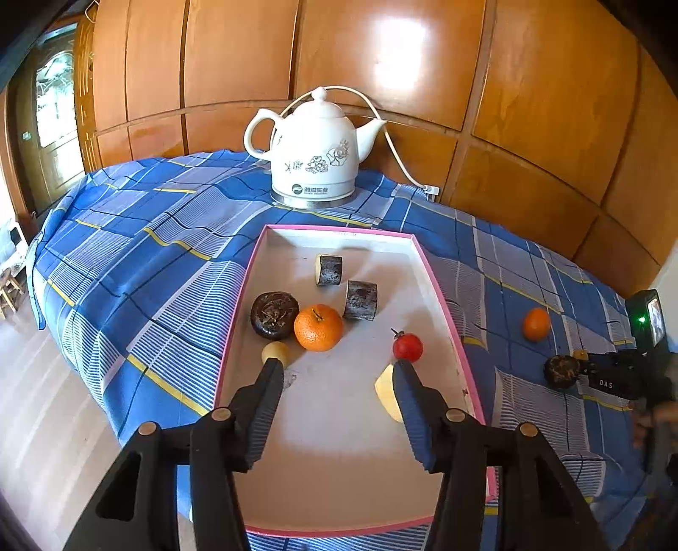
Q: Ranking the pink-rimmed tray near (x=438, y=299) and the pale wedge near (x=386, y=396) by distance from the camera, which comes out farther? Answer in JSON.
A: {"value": "pink-rimmed tray"}
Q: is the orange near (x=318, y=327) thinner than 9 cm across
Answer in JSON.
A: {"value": true}
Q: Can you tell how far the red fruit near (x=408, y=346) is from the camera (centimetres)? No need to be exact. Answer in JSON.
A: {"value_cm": 21}
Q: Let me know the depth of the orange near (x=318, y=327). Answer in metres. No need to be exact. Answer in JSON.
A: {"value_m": 0.20}
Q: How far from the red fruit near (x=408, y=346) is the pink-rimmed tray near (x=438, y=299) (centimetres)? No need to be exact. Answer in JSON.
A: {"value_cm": 7}
